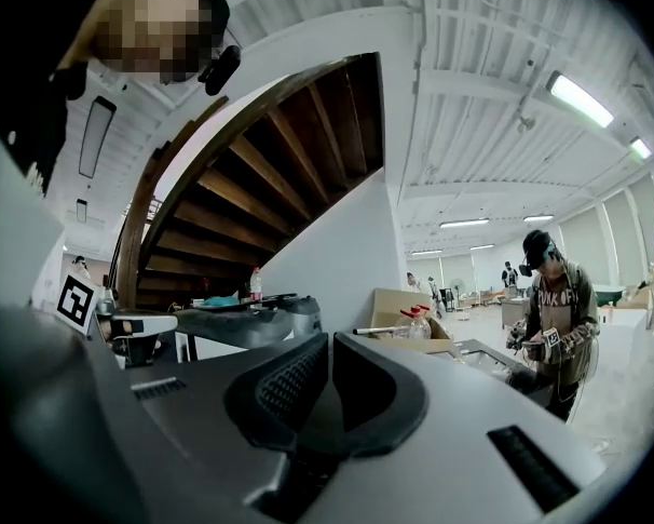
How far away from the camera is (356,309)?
164.2 centimetres

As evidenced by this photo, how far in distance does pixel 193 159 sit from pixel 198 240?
650 millimetres

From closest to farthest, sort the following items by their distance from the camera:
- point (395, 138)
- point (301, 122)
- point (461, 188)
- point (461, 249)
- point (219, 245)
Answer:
point (301, 122)
point (395, 138)
point (219, 245)
point (461, 188)
point (461, 249)

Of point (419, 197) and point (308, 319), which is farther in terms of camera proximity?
point (419, 197)

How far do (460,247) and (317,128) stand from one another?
5103mm

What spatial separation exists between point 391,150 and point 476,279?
17.306 feet

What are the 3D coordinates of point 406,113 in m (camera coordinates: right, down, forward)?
(0.583, -1.096, 0.861)

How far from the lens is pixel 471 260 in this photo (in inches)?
164.70

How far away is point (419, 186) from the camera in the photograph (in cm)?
214.0

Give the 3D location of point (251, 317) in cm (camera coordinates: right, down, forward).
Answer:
(-30.6, 22.6, 61.8)

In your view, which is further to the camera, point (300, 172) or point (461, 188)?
point (461, 188)

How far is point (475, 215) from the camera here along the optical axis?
9.475 feet

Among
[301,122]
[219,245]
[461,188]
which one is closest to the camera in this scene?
[301,122]

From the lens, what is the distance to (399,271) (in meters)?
1.59

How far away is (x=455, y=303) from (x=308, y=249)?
18.598 feet

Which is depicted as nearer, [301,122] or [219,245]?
[301,122]

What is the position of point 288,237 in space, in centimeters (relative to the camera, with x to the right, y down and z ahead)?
(-44.0, -28.3, 182.2)

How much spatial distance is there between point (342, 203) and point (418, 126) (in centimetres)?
107.2

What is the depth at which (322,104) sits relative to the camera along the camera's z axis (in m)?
0.81

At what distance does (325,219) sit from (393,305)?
115.6 cm

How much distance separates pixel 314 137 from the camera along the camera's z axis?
1.00 metres

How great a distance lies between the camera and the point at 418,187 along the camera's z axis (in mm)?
2145

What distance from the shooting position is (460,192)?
6.447ft
